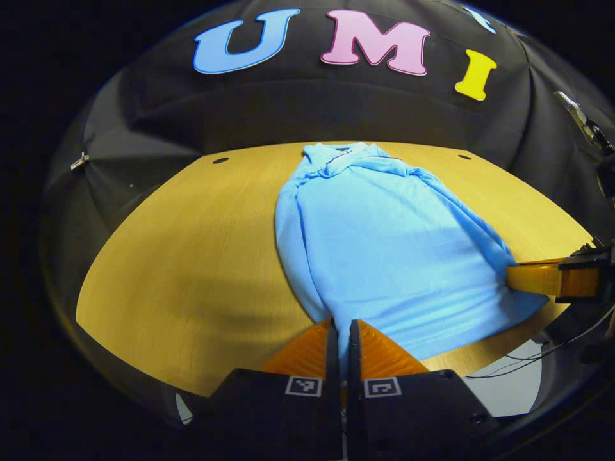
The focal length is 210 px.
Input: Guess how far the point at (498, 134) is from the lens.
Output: 48.2 cm.
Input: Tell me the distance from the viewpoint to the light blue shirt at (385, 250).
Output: 19.8 cm.
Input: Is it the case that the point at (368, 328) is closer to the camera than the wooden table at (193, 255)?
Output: Yes.
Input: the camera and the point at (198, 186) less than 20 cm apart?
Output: No.
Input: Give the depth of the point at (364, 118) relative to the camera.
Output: 55.7 cm.
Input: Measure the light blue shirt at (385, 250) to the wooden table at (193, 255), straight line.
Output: 22.1 cm.
